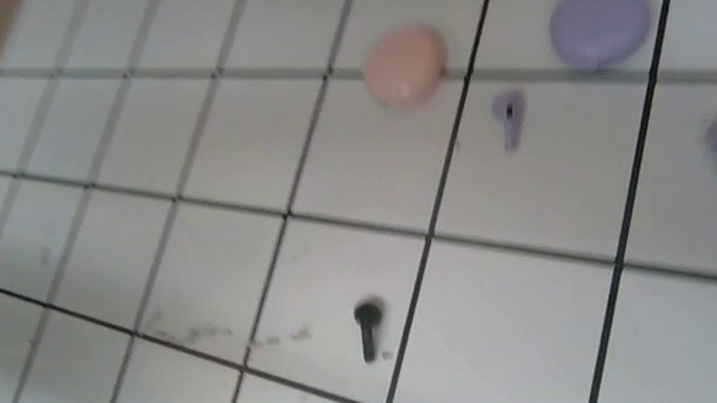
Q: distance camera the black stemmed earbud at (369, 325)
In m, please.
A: 0.309 m
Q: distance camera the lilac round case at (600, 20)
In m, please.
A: 0.286 m
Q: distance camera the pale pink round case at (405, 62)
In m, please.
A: 0.330 m
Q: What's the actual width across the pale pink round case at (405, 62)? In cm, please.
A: 5.0 cm
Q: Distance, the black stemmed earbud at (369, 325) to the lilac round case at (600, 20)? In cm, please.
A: 20.1 cm
